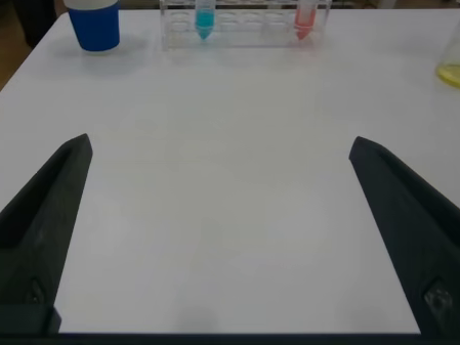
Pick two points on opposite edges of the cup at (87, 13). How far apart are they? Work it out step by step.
Physical size ~ 6.5 cm
Endpoints: (68, 14), (118, 13)
Apparent size = sqrt((118 - 68)**2 + (14 - 13)**2) = 50 px
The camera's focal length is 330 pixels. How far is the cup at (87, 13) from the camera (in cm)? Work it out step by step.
Distance from the camera = focal length * physical size / apparent size = 330 * 6.5 / 50 = 42.9 cm
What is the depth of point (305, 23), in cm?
47.1
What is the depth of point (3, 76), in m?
1.863
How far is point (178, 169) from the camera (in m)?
0.314
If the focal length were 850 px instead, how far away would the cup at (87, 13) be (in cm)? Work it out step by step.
Distance from the camera = focal length * physical size / apparent size = 850 * 6.5 / 50 = 110.5 cm
